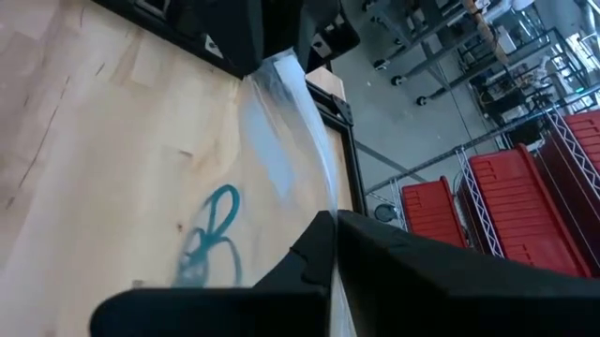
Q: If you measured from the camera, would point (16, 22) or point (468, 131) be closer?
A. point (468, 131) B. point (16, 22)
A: B.
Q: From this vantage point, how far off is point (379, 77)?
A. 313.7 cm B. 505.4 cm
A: A.
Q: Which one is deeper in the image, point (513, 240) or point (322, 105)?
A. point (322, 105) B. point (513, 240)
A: B.
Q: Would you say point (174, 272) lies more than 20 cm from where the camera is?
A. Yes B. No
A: A.
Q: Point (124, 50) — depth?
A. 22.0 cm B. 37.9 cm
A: B.
